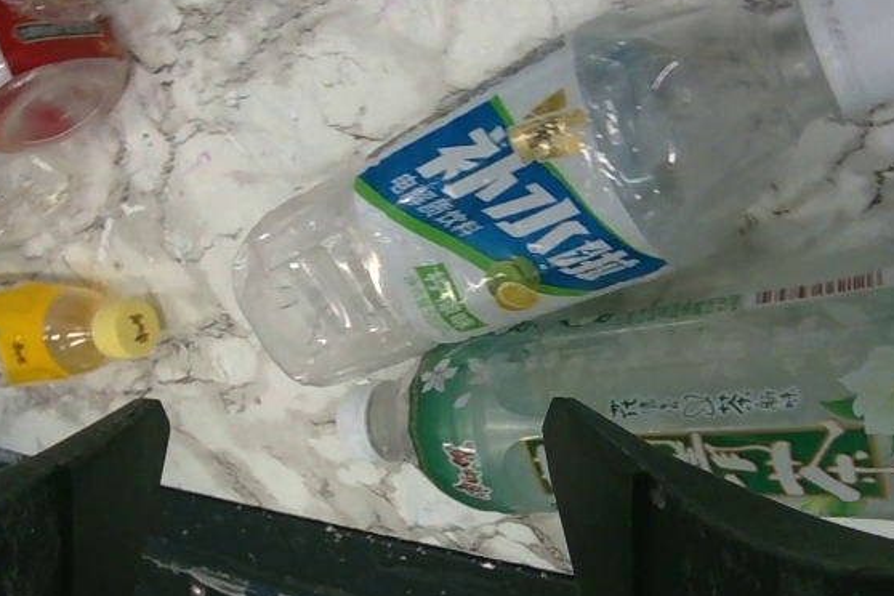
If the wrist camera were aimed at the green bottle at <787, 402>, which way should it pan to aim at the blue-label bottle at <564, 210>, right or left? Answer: left
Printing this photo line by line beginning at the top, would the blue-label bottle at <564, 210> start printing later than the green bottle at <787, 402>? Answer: no
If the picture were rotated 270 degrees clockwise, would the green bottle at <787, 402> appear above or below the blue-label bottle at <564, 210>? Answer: above
